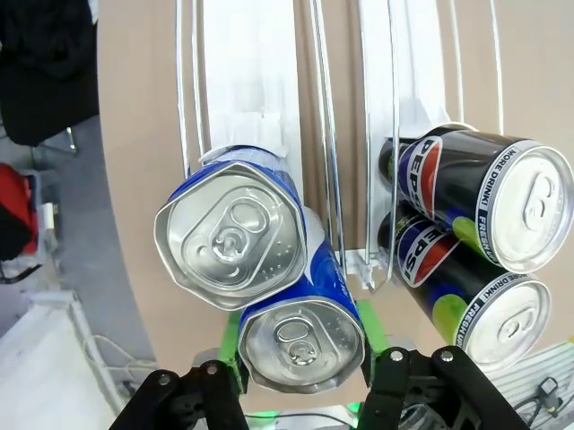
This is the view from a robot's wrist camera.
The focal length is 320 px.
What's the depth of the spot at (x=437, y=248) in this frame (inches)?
About 6.6 in

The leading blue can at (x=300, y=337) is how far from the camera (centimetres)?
About 11.7 cm

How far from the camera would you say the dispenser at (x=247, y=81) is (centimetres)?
About 21.4 cm

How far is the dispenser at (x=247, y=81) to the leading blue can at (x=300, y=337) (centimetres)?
About 17.9 cm

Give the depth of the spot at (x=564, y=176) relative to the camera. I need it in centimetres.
About 10.2 cm

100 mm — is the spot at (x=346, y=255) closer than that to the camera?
Nope

